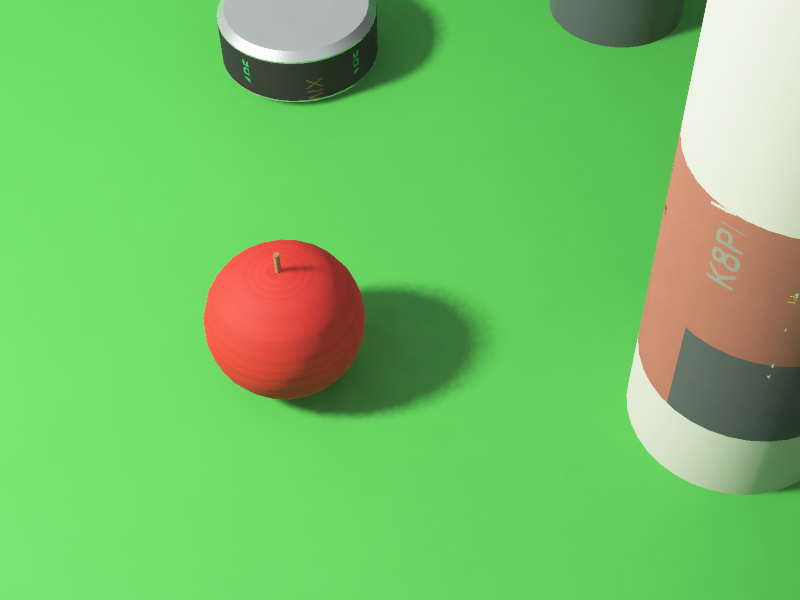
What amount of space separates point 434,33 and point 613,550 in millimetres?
330

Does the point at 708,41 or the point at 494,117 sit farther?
the point at 494,117

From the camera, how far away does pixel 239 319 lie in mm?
525

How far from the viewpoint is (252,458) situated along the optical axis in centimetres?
54.7

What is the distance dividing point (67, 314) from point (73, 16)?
8.68 inches

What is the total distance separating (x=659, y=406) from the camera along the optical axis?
52.0cm

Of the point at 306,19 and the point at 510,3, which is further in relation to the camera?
the point at 510,3

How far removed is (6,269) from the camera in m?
0.617

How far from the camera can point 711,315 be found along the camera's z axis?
0.460 m

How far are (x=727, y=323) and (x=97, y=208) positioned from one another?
328mm

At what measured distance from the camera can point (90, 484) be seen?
541 mm

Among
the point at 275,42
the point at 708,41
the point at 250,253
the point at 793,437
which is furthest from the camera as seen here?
the point at 275,42

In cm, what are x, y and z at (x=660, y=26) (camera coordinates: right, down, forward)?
(14.3, -15.0, 70.9)

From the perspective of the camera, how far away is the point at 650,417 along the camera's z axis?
532mm

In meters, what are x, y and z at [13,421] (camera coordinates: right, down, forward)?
(-0.168, 0.053, 0.561)

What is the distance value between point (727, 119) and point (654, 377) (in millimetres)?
143

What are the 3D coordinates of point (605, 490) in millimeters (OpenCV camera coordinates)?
(85, 79, 535)

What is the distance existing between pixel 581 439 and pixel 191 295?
0.633ft

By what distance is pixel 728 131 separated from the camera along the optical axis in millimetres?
403

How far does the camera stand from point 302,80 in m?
0.671

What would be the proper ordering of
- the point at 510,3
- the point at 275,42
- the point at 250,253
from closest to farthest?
the point at 250,253 → the point at 275,42 → the point at 510,3

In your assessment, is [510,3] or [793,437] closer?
[793,437]

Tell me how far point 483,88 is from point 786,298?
0.294 metres
